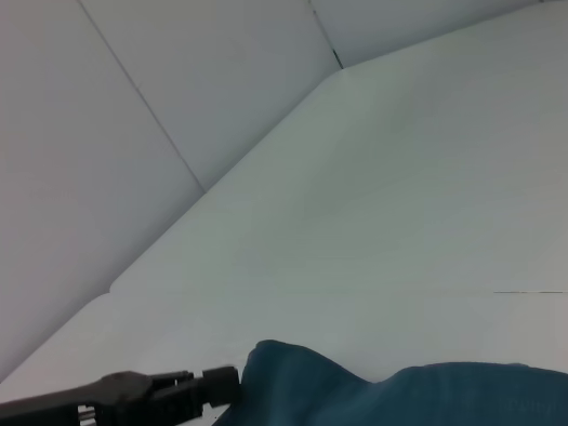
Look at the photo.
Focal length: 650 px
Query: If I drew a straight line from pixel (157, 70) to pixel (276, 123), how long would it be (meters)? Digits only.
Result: 0.233
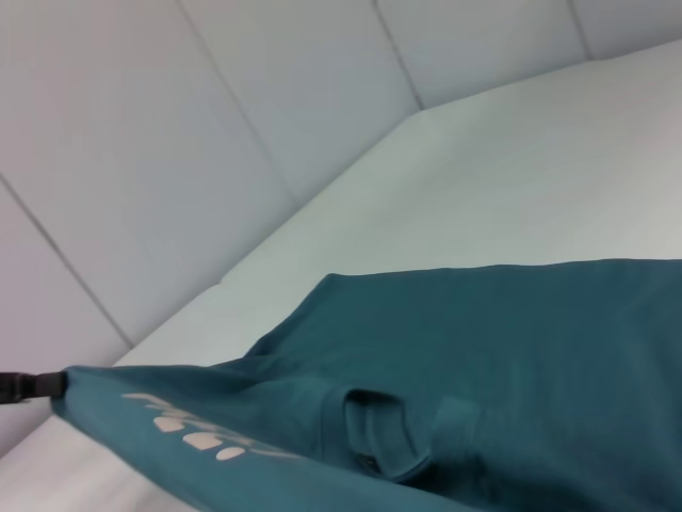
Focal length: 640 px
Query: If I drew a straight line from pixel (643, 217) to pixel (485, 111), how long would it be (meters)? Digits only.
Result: 0.564
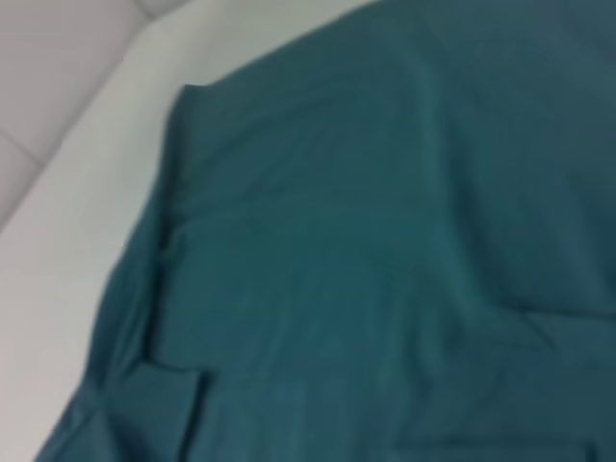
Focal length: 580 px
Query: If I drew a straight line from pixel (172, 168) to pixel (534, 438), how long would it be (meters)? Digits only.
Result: 0.477
